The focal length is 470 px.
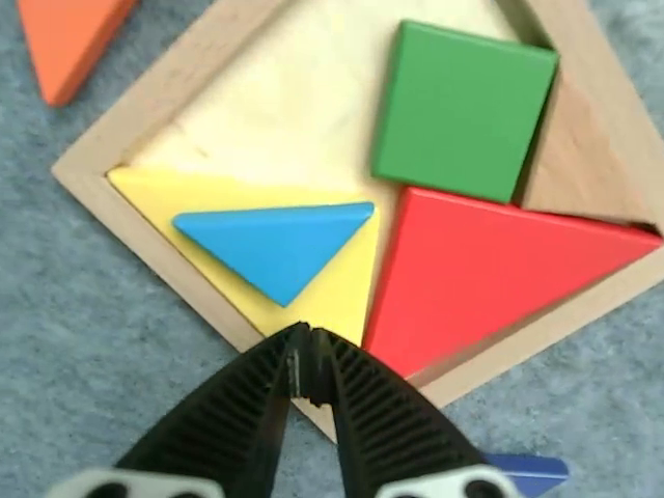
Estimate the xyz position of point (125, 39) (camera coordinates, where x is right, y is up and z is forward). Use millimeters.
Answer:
(-51, 49, 110)

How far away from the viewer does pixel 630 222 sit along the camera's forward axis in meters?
0.119

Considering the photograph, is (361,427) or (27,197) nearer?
(361,427)

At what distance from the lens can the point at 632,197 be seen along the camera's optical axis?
11.4 cm

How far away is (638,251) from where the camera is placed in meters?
0.119

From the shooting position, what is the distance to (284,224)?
11.2 cm

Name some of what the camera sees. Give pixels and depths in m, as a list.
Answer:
- red triangle (488, 270): 0.121 m
- green square (462, 109): 0.105 m
- square wooden tray (157, 93): 0.108 m
- small blue triangle (275, 244): 0.114 m
- yellow triangle (342, 285): 0.124 m

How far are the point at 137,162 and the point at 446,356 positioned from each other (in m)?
0.097

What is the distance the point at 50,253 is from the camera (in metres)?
0.131

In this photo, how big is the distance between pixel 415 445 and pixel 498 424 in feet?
0.270

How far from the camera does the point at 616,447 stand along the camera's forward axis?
15.6 centimetres

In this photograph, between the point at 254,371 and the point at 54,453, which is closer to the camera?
the point at 254,371

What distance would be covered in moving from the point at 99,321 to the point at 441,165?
0.108 meters

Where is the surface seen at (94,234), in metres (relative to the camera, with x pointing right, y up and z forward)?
(-0.068, 0.004, 0.129)

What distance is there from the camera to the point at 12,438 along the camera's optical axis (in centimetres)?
15.8

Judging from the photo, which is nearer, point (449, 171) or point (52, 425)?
point (449, 171)

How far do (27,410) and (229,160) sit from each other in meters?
0.112

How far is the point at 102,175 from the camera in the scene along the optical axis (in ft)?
0.374
